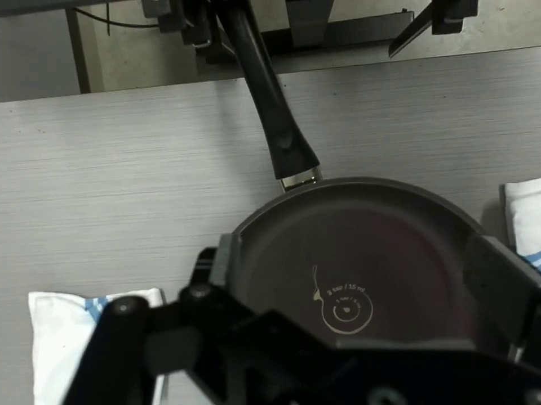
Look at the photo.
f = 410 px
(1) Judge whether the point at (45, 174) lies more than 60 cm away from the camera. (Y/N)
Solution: N.
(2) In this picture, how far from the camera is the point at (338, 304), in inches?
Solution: About 18.0 in.
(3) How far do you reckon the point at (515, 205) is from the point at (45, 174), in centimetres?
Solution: About 49.0 cm.
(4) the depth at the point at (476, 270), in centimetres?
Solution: About 15.3 cm.
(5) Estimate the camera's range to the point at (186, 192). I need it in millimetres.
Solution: About 449 mm.
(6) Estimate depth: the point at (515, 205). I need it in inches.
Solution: About 15.8 in.
